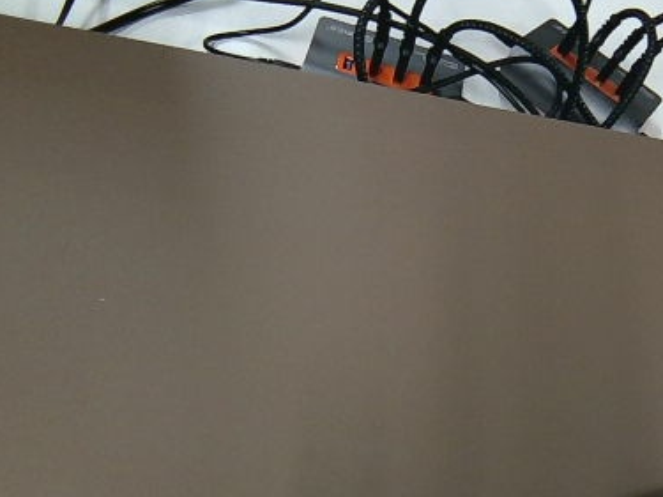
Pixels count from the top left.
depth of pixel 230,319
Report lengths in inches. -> 13.0 in
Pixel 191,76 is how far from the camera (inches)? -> 15.0 in
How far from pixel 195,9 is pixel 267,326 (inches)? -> 9.8 in
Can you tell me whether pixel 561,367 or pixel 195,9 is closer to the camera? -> pixel 561,367
